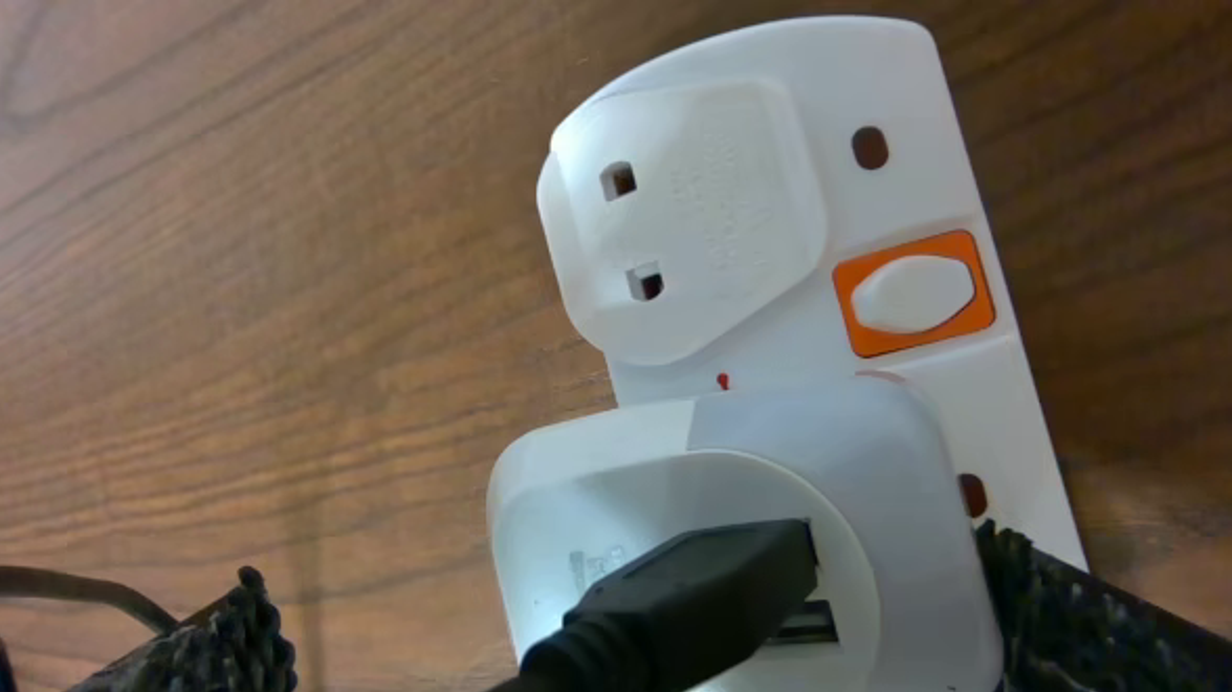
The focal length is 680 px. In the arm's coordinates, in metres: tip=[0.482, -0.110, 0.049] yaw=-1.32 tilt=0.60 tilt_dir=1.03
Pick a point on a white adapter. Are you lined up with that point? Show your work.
White adapter: pixel (767, 229)
Where the gripper would land if it went straight down: (595, 624)
Offset right in the image ~ 0.018 m
Offset up in the image ~ 0.057 m
Image right, in the arm's axes = (cos(yaw), sin(yaw)) = (cos(-1.32), sin(-1.32)) = (0.248, -0.969)
Image up, in the arm's axes = (-sin(yaw), cos(yaw)) = (0.969, 0.248)
Move = offset right * image right + offset up * image up = 0.018 * (0.248, -0.969) + 0.057 * (0.969, 0.248) = (0.060, -0.003) m
Target = tip + move = (0.482, -0.110) + (0.060, -0.003) = (0.542, -0.113) m
Distance to move = sqrt(0.060**2 + (-0.003)**2) = 0.060 m
Lined up (within 0.02 m)? 0.060 >= 0.02, so no
